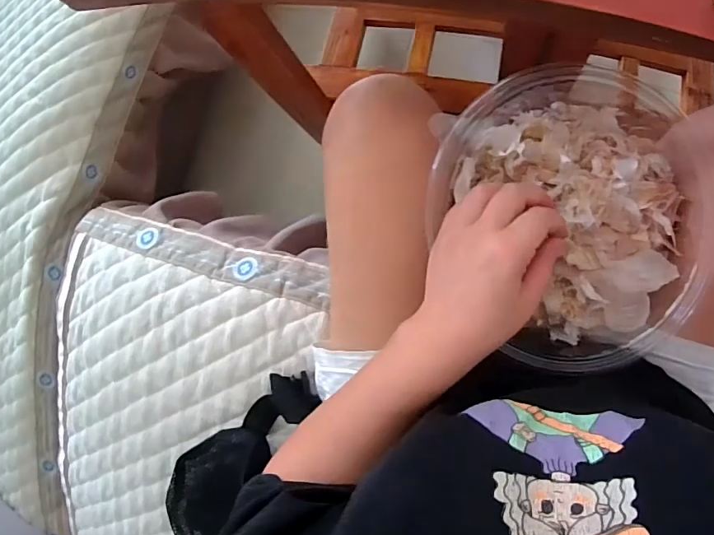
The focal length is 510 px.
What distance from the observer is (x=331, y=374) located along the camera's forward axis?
0.482m

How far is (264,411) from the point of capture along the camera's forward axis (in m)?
0.524

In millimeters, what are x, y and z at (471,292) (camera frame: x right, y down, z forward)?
(72, 16, 313)

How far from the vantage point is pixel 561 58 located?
14.12 inches

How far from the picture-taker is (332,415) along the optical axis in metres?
0.363

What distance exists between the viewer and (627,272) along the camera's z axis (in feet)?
1.204

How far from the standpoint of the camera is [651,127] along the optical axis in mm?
378

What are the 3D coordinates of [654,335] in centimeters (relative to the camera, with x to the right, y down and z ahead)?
(24.2, 6.0, 36.2)

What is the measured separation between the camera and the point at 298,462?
14.04 inches

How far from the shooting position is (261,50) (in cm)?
51.4

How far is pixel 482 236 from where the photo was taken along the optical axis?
1.056 ft
